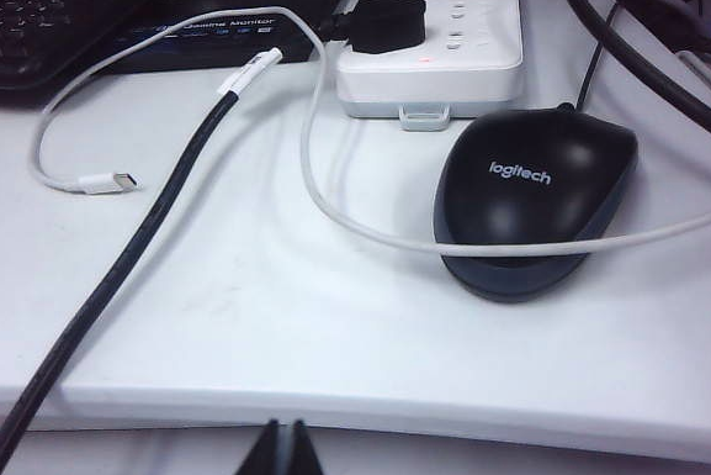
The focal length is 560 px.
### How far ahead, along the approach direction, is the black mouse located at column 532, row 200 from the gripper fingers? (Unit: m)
0.091 m

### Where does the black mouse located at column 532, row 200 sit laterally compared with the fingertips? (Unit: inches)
right by 2.7 in

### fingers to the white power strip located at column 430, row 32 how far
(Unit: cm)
24.5 cm

